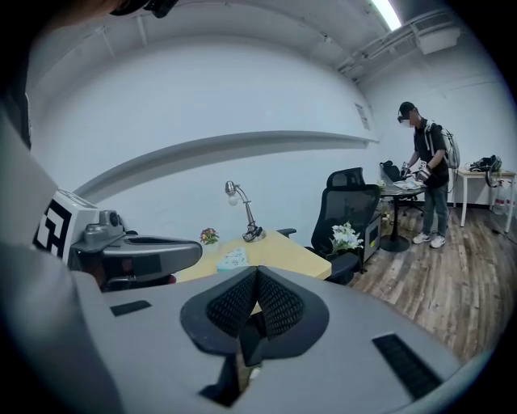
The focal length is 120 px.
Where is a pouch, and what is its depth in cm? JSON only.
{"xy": [233, 259], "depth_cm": 47.2}
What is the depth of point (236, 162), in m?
1.02
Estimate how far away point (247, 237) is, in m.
0.77
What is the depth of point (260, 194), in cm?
110.6
